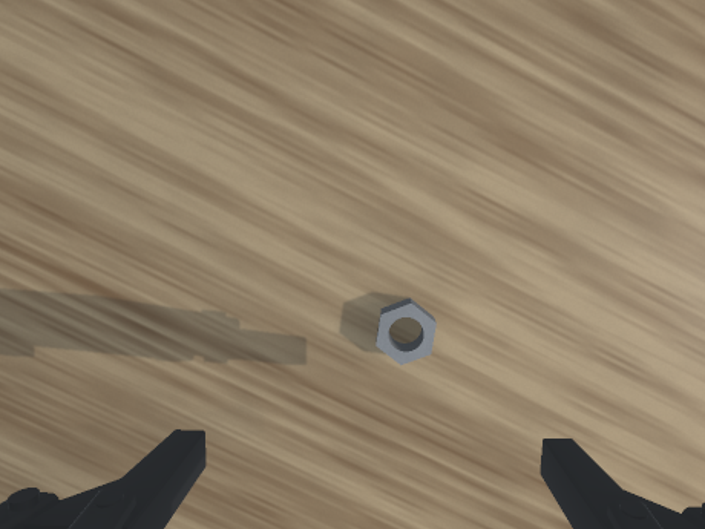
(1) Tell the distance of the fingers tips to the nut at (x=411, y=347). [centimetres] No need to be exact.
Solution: 5 centimeters
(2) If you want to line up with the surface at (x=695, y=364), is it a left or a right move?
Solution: right
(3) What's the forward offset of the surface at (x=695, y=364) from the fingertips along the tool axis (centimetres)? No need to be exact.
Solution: 5 centimeters
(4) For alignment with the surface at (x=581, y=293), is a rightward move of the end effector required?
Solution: yes
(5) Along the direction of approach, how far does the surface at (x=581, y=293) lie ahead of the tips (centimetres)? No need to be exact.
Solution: 6 centimeters
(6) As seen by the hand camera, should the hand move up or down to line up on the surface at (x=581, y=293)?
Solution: up
